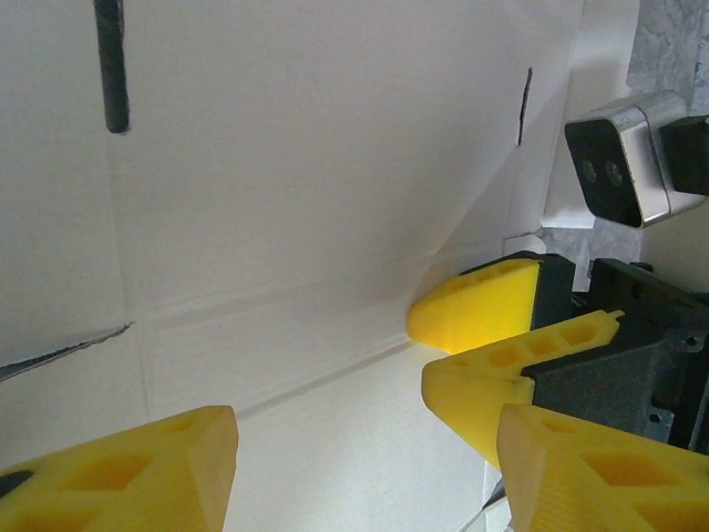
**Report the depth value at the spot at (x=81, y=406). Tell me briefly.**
The depth of the spot at (x=81, y=406) is 11.5 centimeters.

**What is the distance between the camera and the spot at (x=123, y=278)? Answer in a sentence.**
The spot at (x=123, y=278) lies at roughly 11.7 centimeters from the camera.

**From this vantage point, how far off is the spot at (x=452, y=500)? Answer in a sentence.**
The picture puts the spot at (x=452, y=500) at a depth of 25.7 centimeters.

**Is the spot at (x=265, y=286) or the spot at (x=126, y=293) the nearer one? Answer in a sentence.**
In the comparison between the spot at (x=265, y=286) and the spot at (x=126, y=293), the closer to the camera is the spot at (x=126, y=293).

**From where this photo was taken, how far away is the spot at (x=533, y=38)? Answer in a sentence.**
Relative to the camera, the spot at (x=533, y=38) sits at a depth of 24.0 centimeters.

